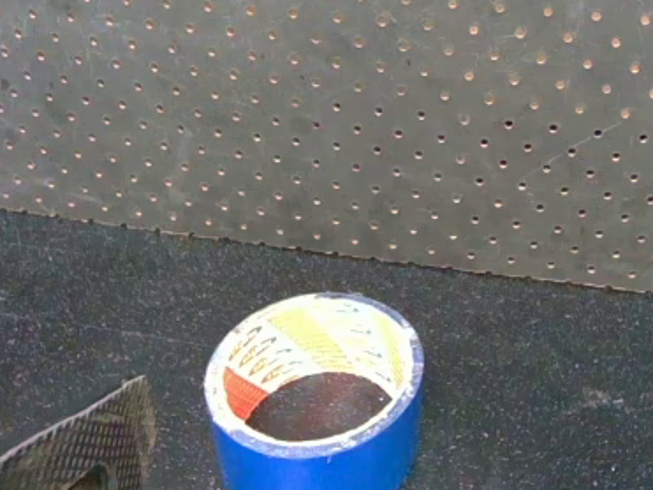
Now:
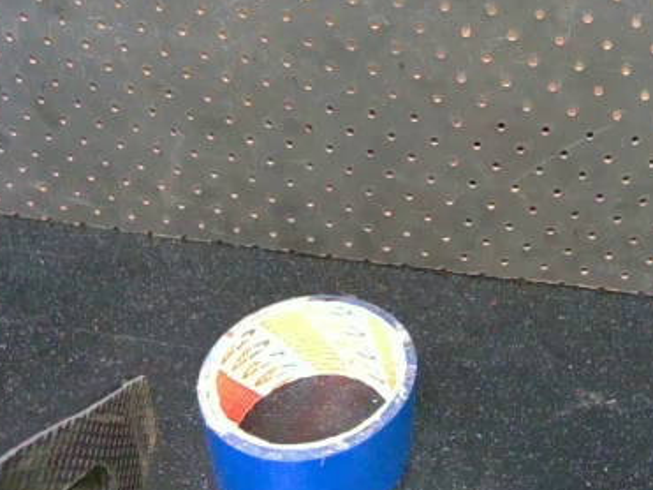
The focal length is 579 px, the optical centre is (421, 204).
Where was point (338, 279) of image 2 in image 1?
[345, 276]
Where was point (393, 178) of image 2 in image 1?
[400, 176]
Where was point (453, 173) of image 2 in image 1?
[460, 171]
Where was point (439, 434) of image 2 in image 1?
[445, 432]
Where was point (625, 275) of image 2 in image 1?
[632, 274]
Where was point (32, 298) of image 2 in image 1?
[40, 294]
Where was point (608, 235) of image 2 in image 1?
[615, 233]
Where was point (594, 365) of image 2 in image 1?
[601, 364]
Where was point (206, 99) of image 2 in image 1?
[214, 96]
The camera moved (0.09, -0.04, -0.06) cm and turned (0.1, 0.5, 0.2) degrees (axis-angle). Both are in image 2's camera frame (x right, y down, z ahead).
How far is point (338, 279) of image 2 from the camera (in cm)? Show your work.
In image 1: (345, 276)
Lens distortion: small
Without the rotation = (345, 276) rotated by (-0.1, -0.5, -0.2) degrees = (340, 277)
Parallax in x = 340 - 338 = 2 px, too small to triangulate
Estimated depth ≈ 37.4 cm
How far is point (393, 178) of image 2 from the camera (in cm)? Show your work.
In image 1: (400, 176)
Lens distortion: small
Without the rotation = (400, 176) rotated by (-0.1, -0.5, -0.2) degrees = (395, 177)
Parallax in x = 395 - 393 = 2 px, too small to triangulate
Estimated depth ≈ 36.2 cm
